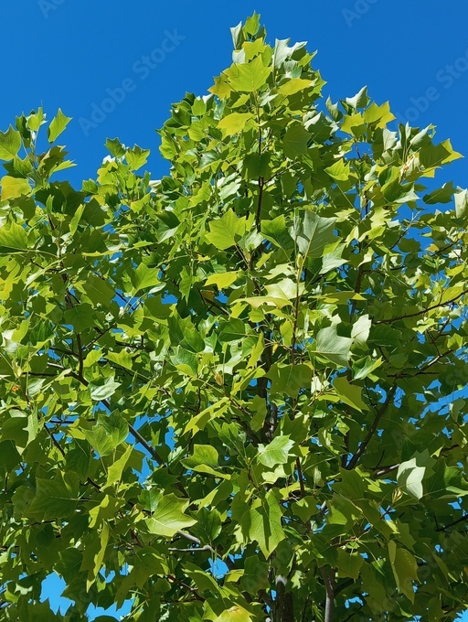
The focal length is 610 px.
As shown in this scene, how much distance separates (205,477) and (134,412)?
0.68 metres

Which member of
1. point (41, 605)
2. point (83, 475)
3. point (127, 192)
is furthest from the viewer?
point (127, 192)

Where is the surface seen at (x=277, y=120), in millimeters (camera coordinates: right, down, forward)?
(225, -991, 3109)

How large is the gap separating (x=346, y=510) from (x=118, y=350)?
1606mm

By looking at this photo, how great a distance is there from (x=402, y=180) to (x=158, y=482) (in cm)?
185

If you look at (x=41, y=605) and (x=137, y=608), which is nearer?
(x=41, y=605)

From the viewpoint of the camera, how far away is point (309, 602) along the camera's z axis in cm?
373

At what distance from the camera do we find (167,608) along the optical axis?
306 cm

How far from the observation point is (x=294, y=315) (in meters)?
2.24

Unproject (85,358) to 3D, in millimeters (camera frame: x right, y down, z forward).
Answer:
(-749, 234, 3067)

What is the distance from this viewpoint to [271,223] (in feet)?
8.14

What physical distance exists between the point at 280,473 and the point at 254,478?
0.12 m

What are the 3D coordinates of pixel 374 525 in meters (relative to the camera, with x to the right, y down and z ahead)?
(0.50, 0.77, 2.26)

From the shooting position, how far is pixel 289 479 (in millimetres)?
2826

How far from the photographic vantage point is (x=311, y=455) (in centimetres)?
272

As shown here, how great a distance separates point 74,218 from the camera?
246 cm

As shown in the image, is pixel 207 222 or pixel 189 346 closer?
pixel 189 346

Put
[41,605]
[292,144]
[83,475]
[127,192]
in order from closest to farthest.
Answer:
[83,475] → [41,605] → [292,144] → [127,192]

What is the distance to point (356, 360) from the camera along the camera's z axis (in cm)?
280

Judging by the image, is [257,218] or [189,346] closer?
[189,346]

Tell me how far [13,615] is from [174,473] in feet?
3.21

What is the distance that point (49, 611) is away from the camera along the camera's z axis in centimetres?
255

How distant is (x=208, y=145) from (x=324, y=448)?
2064mm
